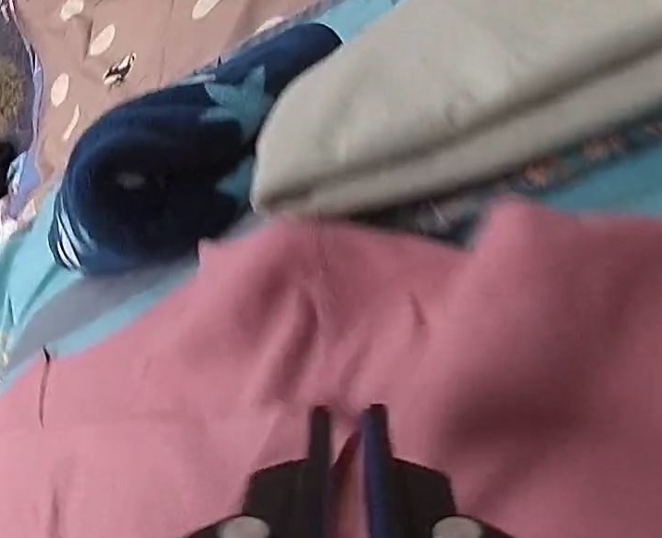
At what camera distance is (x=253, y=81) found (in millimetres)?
334

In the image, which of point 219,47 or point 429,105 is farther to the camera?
point 219,47

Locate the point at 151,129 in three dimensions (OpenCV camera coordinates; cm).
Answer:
(-10.4, -8.1, 31.1)

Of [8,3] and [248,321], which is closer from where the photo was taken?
[248,321]

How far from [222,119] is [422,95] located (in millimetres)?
181

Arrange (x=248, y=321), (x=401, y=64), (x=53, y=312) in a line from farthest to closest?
1. (x=53, y=312)
2. (x=248, y=321)
3. (x=401, y=64)

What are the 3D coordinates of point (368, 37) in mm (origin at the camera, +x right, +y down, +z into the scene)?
(14, -90, 208)

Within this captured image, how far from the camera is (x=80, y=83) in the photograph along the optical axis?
0.980 meters

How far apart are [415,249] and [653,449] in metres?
0.098

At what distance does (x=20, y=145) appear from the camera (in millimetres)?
1167

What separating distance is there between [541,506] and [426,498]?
5.2 centimetres

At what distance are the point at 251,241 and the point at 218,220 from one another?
11.5 centimetres

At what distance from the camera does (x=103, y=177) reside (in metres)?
0.293

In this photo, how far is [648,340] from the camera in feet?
0.407

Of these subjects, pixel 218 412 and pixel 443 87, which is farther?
pixel 218 412

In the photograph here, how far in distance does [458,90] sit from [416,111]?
0.015m

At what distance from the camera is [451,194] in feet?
0.627

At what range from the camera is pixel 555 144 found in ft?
0.542

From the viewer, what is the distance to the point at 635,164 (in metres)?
0.166

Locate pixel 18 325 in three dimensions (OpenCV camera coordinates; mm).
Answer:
(-471, 84, 762)

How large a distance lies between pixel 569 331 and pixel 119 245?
254 millimetres

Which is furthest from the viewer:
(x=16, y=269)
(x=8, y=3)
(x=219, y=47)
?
(x=8, y=3)

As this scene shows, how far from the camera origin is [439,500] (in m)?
0.091
